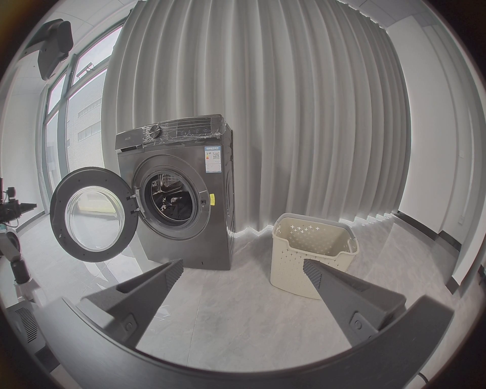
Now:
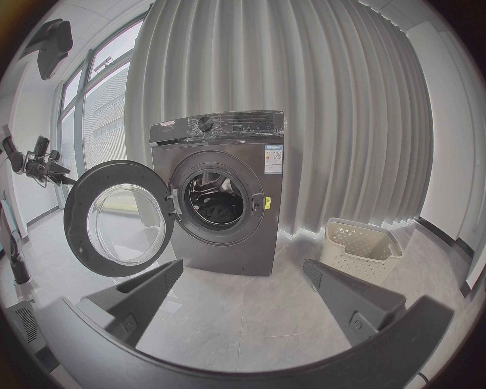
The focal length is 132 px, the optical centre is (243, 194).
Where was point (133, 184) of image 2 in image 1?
[99, 186]
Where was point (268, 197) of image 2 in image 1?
[212, 194]
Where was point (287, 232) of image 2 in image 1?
[254, 228]
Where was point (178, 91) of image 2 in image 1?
[146, 98]
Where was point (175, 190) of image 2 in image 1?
[137, 190]
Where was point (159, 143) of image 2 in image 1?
[122, 150]
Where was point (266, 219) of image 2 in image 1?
[213, 214]
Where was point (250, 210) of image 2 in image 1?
[199, 207]
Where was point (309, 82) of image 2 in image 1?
[268, 82]
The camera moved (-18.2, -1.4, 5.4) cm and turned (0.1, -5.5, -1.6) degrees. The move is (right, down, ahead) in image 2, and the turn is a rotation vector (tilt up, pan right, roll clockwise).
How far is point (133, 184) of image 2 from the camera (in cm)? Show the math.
In image 1: (99, 186)
Lens distortion: too large to triangulate
Estimated depth ≈ 40.4 cm
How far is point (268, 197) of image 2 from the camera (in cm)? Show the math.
In image 1: (212, 194)
Lens distortion: small
With the camera's turn undone = (212, 194) rotated by (-0.1, 5.5, 1.6) degrees = (225, 194)
Parallax in x = 225 − 268 = -43 px
Pixels from centre = 225 − 243 = -18 px
Depth = (focal length × move right − pixels from centre × move ahead) ÷ parallax = (132 × (-18.2) − (-18) × 5.4) ÷ (-43) = (-2402.4 − (-97.2)) ÷ (-43) = -2305.2 ÷ (-43) = 53.6 cm
